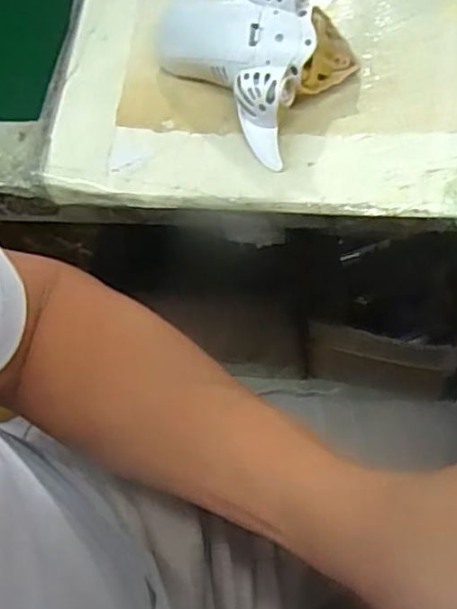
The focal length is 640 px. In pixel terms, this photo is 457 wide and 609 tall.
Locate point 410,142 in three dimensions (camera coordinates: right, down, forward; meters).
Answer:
(0.120, -0.106, 0.406)

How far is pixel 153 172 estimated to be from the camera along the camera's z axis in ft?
1.39

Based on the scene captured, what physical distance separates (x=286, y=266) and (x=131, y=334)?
0.58 metres

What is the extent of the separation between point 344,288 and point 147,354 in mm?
600

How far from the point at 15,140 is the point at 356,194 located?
0.23 metres

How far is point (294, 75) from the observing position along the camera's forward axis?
389mm

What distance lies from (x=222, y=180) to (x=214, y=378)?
0.15m

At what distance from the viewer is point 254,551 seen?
500 mm

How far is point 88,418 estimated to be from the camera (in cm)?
34.5

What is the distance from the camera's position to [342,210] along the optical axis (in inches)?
15.80

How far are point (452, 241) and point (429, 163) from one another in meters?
0.50

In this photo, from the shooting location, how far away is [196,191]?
41.6 centimetres

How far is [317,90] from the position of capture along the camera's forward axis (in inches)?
16.46

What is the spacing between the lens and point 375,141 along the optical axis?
16.26 inches

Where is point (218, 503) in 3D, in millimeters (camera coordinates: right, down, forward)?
(-3, 92, 303)

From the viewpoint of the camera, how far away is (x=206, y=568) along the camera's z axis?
1.588 feet

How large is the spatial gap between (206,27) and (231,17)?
24 mm

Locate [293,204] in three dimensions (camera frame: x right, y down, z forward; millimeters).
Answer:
(43, -64, 407)

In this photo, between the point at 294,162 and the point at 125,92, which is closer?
the point at 294,162
